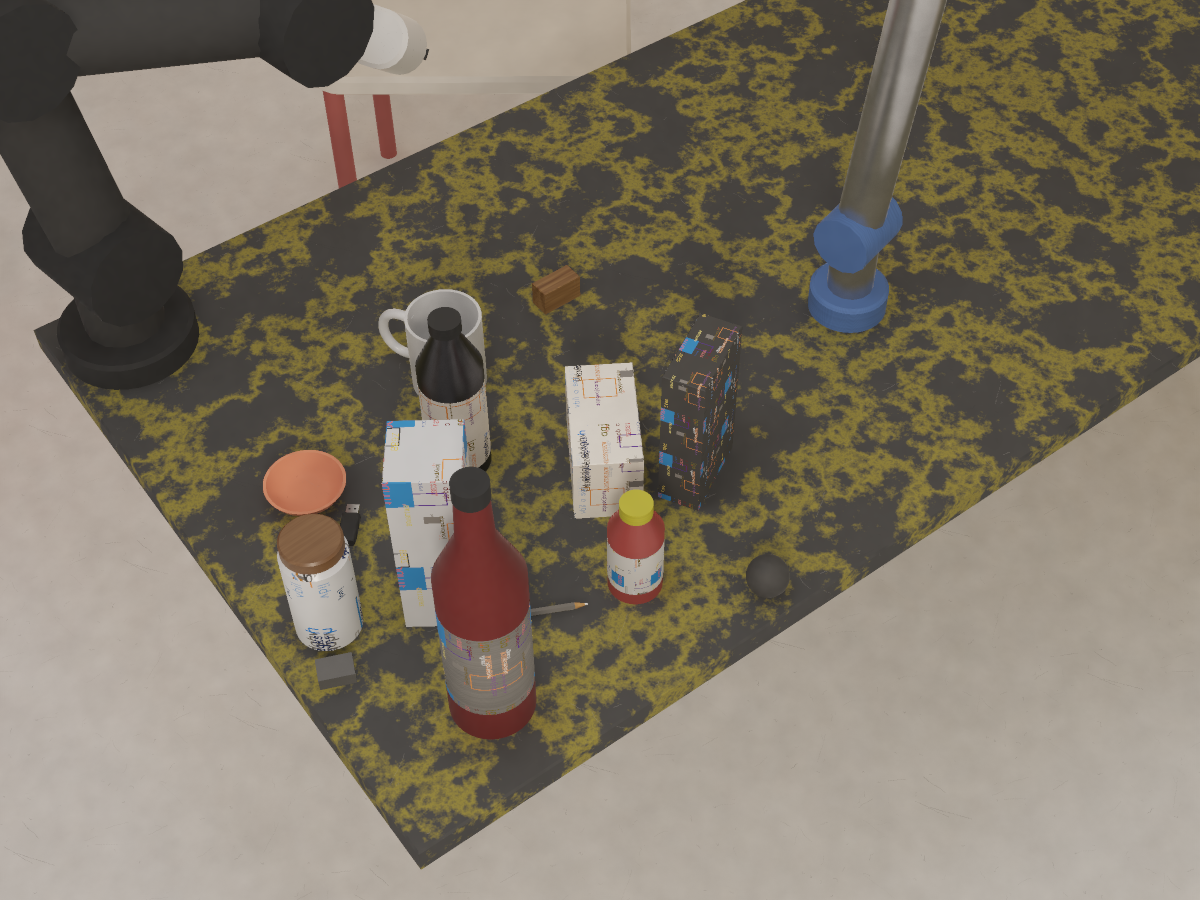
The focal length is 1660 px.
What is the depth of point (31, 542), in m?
2.32
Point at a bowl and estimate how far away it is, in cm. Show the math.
Pixel: (304, 482)
Opposite edges: (263, 483), (345, 483)
Size in the image = 345 − 263 = 82 px
Actual size ≈ 7.7 cm
Distance = focal length × actual size / size in the image = 1660 × 7.7 / 82 = 155.9 cm
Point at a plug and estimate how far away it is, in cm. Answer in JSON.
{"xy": [351, 523], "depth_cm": 155.6}
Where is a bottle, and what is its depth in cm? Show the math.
Pixel: (635, 549)
Opposite edges: (607, 547), (663, 547)
Size in the image = 663 − 607 = 56 px
Actual size ≈ 4.9 cm
Distance = focal length × actual size / size in the image = 1660 × 4.9 / 56 = 145.3 cm
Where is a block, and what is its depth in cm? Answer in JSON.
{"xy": [335, 671], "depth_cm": 144.6}
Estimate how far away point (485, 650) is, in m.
1.31
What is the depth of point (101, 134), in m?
2.89
